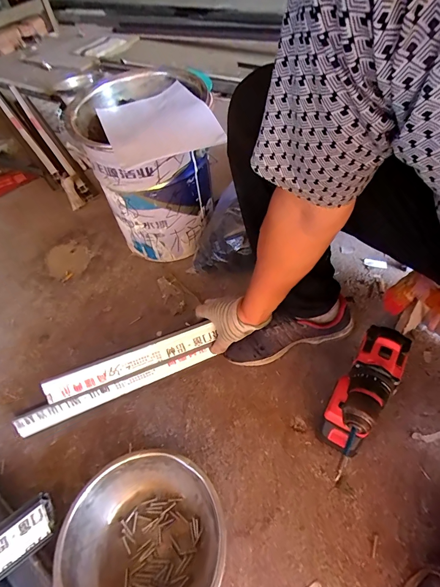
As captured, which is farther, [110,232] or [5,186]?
[5,186]

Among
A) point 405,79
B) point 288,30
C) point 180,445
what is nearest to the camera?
point 405,79

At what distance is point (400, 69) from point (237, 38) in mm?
2398

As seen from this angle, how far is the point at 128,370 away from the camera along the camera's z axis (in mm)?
620

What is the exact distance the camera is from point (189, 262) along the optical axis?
0.90 m

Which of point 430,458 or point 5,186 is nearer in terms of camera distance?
point 430,458

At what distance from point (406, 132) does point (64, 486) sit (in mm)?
712

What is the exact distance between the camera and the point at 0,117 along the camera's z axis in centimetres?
153.1

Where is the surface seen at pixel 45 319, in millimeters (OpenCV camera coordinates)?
(-430, 65, 819)

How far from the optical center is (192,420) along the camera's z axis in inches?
25.34

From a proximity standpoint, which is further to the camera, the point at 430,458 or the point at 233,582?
the point at 430,458

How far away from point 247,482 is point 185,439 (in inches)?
5.29

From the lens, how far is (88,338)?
785mm

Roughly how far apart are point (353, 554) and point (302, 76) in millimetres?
621

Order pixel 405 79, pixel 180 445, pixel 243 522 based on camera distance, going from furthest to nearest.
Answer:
pixel 180 445
pixel 243 522
pixel 405 79

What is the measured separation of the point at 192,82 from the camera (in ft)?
2.50

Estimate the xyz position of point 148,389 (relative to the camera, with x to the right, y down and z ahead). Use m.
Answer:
(-0.147, 0.197, 0.682)

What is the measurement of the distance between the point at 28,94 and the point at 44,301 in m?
1.40

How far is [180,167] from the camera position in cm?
72.0

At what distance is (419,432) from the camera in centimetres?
58.8

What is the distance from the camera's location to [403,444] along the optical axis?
579 millimetres

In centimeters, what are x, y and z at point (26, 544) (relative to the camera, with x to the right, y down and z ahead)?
(-27.5, 35.6, 47.0)

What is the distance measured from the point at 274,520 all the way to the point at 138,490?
23.1 centimetres
